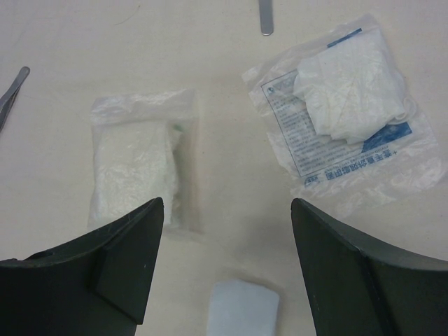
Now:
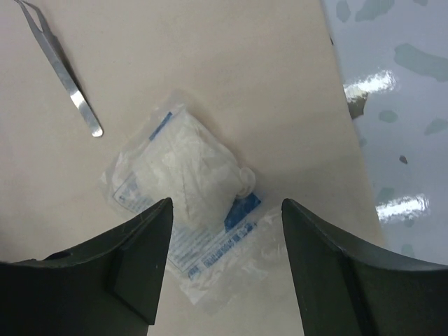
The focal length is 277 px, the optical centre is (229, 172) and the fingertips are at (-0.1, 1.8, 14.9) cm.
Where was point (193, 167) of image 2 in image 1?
[366, 79]
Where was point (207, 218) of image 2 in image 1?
[353, 131]
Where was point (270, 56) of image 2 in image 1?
out of view
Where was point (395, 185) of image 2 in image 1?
out of view
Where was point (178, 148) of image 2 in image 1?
[359, 58]
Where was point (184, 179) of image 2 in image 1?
[352, 86]
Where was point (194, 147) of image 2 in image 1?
[375, 63]
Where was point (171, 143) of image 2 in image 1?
[353, 52]
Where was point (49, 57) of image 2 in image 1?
out of view
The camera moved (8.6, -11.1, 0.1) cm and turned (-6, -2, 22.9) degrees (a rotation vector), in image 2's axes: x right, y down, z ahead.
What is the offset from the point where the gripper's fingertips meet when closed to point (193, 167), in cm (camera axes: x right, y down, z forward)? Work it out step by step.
Same point in image 1: (366, 79)
Lens distortion: small
Corrected for the turn = (366, 79) rotated by (6, 2, -22.9) degrees = (329, -8)
Parallax in y = -8 - 167 = -175 px
Pixels from centre = -8 - 172 = -180 px
Depth = (focal length * move down - pixels from centre * move ahead) / parallax = (277 * (-11.1) - (-180) * 0.1) / (-175) = (-3074.7 - (-18)) / (-175) = -3056.7 / (-175) = 17.5 cm
Right of the camera = (x - centre x) * depth / focal length = (193 - 229) * 17.5 / 277 = -2.3 cm
Down from the camera = (y - centre y) * depth / focal length = (167 - 172) * 17.5 / 277 = -0.3 cm
From the fingertips = (right, down, depth) - fingertips = (-2.3, -0.3, 17.5) - (-0.1, 1.8, 14.9) = (-2.2, -2.1, 2.6) cm
Would closing now pinch that exact spot? no
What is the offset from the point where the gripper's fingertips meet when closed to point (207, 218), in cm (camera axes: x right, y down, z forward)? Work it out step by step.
Same point in image 1: (353, 131)
Lens distortion: small
Corrected for the turn = (353, 131) rotated by (6, 2, -22.9) degrees = (336, 51)
Parallax in y = 51 - 218 = -167 px
Pixels from centre = 51 - 172 = -121 px
Depth = (focal length * move down - pixels from centre * move ahead) / parallax = (277 * (-11.1) - (-121) * 0.1) / (-167) = (-3074.7 - (-12.1)) / (-167) = -3062.6 / (-167) = 18.3 cm
Right of the camera = (x - centre x) * depth / focal length = (207 - 229) * 18.3 / 277 = -1.5 cm
Down from the camera = (y - centre y) * depth / focal length = (218 - 172) * 18.3 / 277 = 3.0 cm
From the fingertips = (right, down, depth) - fingertips = (-1.5, 3.0, 18.3) - (-0.1, 1.8, 14.9) = (-1.4, 1.2, 3.4) cm
Would closing now pinch that exact spot? no
